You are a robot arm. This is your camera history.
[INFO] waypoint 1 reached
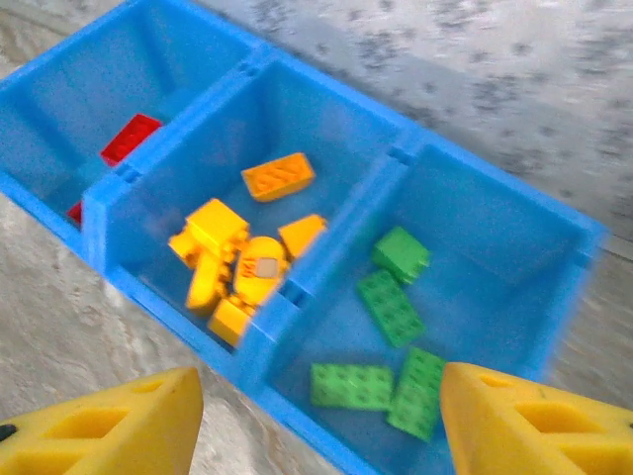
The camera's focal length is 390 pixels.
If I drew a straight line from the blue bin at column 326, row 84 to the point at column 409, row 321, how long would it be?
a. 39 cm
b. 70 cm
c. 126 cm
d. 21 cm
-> d. 21 cm
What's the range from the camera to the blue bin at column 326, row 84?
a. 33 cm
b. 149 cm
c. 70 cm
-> a. 33 cm
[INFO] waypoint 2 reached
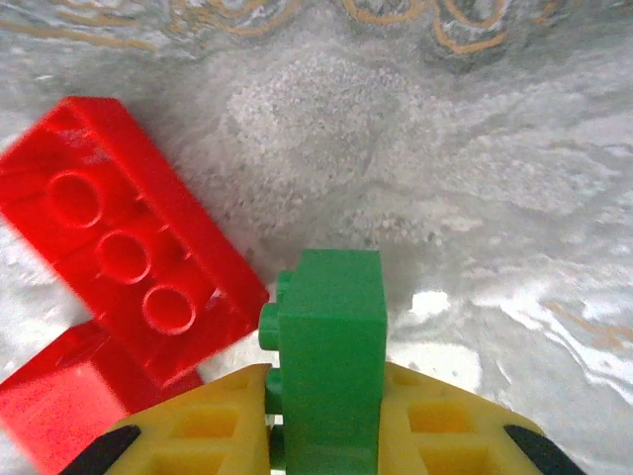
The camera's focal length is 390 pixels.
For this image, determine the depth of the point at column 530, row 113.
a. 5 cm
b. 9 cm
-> b. 9 cm
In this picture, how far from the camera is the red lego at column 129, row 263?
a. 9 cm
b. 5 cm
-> a. 9 cm
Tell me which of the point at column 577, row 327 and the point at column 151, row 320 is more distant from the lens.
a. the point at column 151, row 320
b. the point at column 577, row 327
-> b. the point at column 577, row 327
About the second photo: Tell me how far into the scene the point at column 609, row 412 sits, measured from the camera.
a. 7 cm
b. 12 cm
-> b. 12 cm
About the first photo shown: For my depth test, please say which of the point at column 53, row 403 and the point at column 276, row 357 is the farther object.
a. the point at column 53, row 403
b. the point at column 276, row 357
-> a. the point at column 53, row 403
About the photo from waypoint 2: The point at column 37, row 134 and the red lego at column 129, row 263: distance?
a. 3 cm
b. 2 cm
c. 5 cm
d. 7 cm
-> a. 3 cm
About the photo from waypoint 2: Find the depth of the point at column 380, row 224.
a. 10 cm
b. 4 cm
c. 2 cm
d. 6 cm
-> a. 10 cm
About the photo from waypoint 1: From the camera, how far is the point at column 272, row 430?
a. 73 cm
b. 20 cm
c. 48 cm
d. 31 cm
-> d. 31 cm
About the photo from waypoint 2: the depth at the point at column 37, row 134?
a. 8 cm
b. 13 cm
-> a. 8 cm
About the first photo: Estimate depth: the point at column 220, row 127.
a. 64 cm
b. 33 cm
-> b. 33 cm
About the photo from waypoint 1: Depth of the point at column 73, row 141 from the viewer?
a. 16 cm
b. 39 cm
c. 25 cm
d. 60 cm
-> b. 39 cm
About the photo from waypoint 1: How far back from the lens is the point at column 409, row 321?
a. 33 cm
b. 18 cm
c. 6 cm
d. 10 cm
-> a. 33 cm
